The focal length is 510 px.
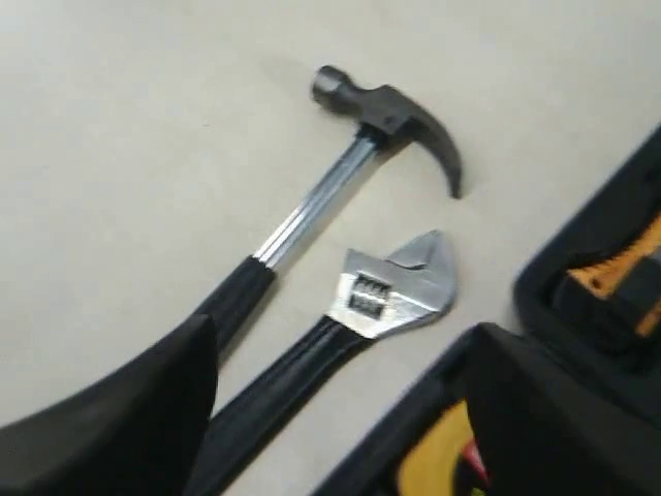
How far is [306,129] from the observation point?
0.933 ft

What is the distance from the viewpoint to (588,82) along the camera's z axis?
0.911ft

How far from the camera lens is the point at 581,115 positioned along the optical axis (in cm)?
26.8

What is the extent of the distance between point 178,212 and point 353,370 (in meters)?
0.124

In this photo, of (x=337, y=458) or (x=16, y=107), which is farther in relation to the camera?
(x=16, y=107)

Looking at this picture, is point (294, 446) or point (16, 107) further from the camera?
point (16, 107)

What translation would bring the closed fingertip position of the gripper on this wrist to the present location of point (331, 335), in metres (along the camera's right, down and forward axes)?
(-0.001, 0.012, 0.100)

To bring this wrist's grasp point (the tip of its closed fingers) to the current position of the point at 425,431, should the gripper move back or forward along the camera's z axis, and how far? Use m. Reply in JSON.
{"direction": "forward", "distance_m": 0.072}

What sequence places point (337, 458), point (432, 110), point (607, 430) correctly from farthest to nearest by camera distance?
point (432, 110), point (337, 458), point (607, 430)

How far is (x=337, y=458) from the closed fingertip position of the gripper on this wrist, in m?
0.100

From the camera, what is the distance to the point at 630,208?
21.6 cm

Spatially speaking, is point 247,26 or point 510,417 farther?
point 247,26

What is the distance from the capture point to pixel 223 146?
286mm

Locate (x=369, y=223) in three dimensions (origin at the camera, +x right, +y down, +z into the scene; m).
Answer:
(0.020, -0.002, 0.252)

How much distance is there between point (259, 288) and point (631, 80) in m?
0.225

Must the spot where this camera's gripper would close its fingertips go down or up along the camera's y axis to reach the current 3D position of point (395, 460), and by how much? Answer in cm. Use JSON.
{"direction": "down", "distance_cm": 5.2}

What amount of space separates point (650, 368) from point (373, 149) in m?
0.151

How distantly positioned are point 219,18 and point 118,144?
4.36 inches

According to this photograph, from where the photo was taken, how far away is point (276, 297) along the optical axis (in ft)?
0.783

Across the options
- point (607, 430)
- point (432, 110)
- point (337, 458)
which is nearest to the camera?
point (607, 430)

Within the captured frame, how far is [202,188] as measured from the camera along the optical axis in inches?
10.74

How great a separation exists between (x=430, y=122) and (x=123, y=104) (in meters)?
0.183

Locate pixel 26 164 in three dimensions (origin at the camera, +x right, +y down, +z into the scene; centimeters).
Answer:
(-17.4, -3.6, 29.5)

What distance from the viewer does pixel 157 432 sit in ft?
0.224

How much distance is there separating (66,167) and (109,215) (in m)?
0.046

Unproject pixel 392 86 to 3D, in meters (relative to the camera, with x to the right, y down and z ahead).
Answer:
(0.036, -0.082, 0.293)

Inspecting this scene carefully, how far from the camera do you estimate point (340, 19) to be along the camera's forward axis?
1.064 feet
